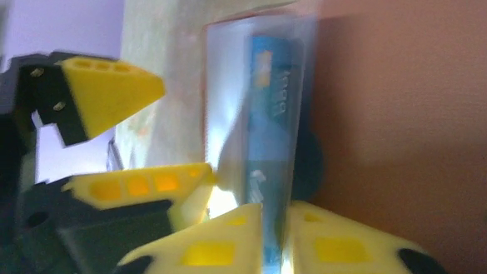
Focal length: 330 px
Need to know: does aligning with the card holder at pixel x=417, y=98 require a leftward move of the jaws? No
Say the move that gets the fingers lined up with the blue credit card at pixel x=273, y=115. 0.0 cm left and 2.7 cm up
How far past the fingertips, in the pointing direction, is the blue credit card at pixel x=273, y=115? 1.2 cm
